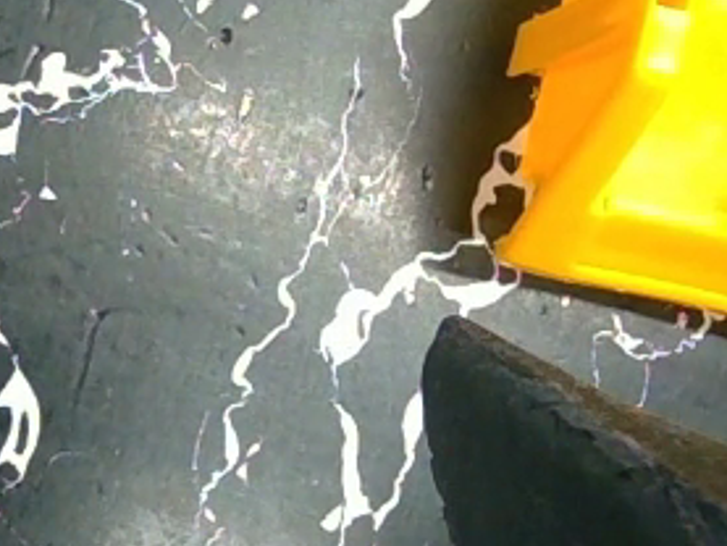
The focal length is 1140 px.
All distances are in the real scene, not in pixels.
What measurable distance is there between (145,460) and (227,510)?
2.5 centimetres

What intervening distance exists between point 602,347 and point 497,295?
31 mm

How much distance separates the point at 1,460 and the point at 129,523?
1.44 inches

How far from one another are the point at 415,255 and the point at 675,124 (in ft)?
0.253

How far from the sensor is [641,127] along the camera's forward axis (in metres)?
0.247

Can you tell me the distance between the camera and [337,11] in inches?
11.85

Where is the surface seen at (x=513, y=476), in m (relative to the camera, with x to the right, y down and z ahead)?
(0.015, 0.021, 0.126)

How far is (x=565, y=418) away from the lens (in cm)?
11.4

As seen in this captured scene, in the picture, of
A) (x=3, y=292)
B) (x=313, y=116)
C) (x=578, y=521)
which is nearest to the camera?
(x=578, y=521)

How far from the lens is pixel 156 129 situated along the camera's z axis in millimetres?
289

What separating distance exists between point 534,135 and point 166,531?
0.455 ft

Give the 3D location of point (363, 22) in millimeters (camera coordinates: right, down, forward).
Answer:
(-1, -66, 303)

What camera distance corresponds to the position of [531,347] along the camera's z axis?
0.316 metres

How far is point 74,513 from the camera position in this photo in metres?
0.285

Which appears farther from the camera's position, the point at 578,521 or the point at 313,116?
the point at 313,116

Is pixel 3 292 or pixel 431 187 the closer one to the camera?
pixel 3 292

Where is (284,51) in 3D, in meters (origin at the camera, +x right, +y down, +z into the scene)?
(-0.021, -0.058, 0.297)

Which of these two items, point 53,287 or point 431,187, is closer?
point 53,287

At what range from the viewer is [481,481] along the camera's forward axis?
134 millimetres

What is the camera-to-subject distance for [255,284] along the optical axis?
0.296 metres

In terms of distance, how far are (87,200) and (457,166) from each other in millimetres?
97

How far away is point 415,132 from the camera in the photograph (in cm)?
30.7

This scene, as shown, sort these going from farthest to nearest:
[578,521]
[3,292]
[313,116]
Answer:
[313,116] > [3,292] > [578,521]
